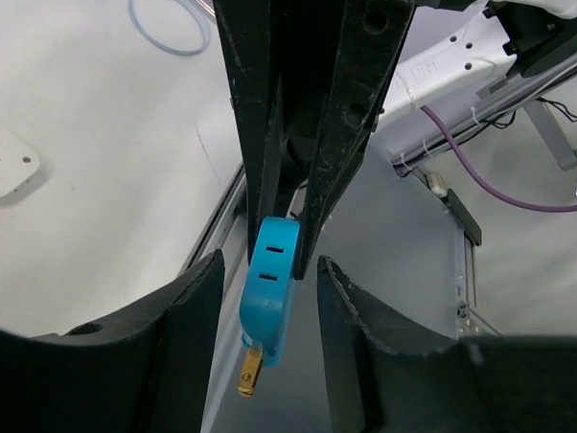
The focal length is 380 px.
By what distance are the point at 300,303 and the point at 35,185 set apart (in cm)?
32.8

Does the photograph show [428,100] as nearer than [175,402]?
No

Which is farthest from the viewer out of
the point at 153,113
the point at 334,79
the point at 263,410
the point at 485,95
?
the point at 485,95

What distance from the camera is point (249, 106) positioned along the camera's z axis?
0.145 m

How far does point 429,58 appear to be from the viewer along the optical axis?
41.3 centimetres

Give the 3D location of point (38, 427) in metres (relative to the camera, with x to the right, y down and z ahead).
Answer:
(-0.030, 0.025, 0.044)

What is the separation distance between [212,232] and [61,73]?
0.248m

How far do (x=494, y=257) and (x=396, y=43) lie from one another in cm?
104.9

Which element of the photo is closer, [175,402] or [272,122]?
[175,402]

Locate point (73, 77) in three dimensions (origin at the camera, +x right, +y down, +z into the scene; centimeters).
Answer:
(-24.9, -16.1, 42.8)

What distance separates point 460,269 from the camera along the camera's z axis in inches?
32.11

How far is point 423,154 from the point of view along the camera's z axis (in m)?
0.769

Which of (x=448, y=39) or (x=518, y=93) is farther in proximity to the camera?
(x=518, y=93)

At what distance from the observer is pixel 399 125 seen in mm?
782

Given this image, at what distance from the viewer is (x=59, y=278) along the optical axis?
1.109 feet

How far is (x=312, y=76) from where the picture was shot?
0.145 meters

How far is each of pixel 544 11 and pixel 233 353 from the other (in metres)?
0.474

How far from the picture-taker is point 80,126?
0.408m

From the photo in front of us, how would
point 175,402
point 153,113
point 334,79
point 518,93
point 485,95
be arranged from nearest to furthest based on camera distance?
point 175,402 < point 334,79 < point 153,113 < point 518,93 < point 485,95

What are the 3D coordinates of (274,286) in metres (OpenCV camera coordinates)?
(-0.005, 0.027, 0.145)

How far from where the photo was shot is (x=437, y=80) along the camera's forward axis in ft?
1.342

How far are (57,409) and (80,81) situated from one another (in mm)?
474

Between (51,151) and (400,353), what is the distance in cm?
43.0
